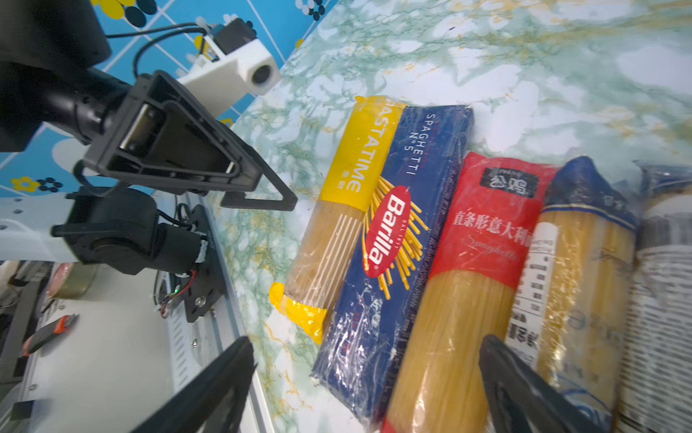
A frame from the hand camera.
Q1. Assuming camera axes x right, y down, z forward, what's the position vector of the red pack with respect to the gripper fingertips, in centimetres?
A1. [10.9, -6.9, 9.6]

